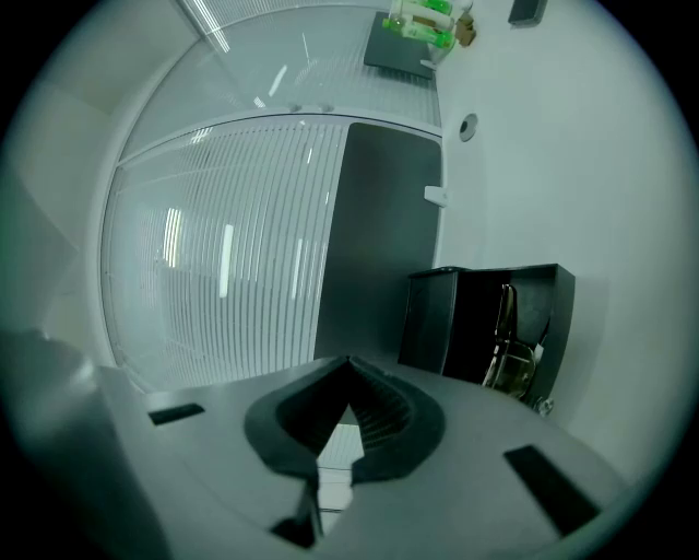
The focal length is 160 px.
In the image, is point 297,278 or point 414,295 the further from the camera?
point 297,278

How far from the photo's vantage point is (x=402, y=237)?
1.123 ft

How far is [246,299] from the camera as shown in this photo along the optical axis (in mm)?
386

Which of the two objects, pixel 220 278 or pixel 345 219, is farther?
pixel 220 278

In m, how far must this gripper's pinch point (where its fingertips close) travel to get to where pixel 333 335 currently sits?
0.263

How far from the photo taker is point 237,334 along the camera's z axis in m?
0.396

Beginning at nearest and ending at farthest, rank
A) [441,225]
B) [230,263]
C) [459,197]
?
1. [459,197]
2. [441,225]
3. [230,263]

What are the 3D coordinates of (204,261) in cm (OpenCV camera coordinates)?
(-40.3, -4.3, 37.8)

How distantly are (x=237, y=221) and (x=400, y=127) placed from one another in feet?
1.613

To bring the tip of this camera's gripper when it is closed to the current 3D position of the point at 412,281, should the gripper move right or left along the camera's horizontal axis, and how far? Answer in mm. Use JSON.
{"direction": "right", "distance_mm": 137}

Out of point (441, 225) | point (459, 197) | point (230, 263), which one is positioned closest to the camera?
point (459, 197)

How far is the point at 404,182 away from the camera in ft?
1.088

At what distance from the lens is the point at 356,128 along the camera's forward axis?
0.317 metres

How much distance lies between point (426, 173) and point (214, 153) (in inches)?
23.95

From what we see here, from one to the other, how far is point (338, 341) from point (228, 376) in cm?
39.9

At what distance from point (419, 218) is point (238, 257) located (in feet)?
1.477

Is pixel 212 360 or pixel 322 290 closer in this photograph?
pixel 322 290

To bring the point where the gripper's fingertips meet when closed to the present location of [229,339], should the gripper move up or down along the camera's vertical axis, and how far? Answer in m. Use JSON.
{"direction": "down", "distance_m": 0.125}

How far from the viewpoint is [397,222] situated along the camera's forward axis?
339mm

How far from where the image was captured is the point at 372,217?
13.27 inches

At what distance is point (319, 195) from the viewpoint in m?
0.366

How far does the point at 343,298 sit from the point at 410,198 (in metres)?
0.266

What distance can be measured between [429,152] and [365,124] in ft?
0.568

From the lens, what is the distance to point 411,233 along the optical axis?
342 mm

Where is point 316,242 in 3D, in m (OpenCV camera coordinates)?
(-0.074, -0.081, 0.373)

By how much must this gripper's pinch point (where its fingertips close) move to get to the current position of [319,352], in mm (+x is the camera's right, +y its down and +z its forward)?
(-59, 121, 251)

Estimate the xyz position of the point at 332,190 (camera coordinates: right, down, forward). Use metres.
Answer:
(-0.037, -0.204, 0.363)
